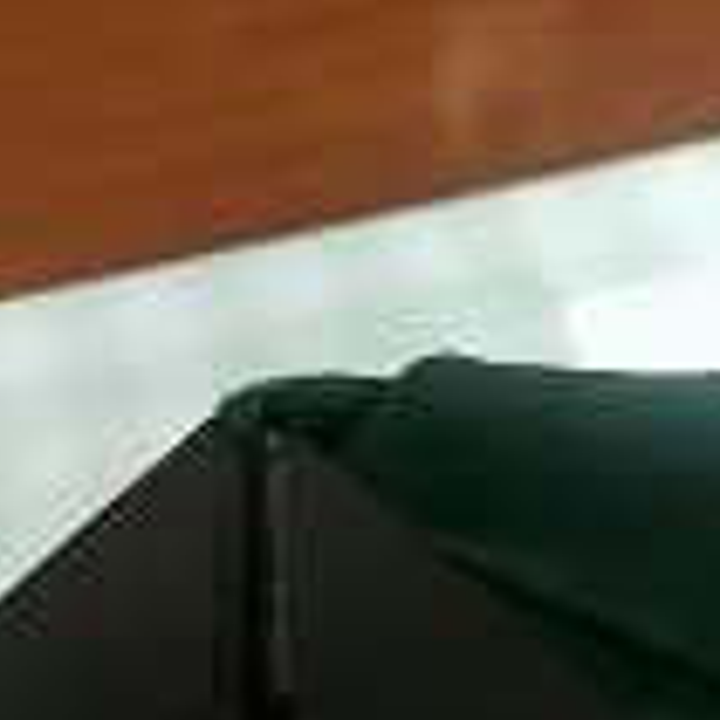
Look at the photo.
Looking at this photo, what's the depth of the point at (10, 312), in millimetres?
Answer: That's 887 millimetres.
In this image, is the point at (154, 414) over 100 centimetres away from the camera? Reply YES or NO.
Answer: NO
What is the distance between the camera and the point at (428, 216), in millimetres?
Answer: The point at (428, 216) sits about 926 millimetres away.
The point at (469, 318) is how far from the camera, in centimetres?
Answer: 88.0 centimetres, roughly.
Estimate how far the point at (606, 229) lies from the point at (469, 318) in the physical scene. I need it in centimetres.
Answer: It comes to 9.7 centimetres.
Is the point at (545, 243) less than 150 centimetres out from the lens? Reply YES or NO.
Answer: YES
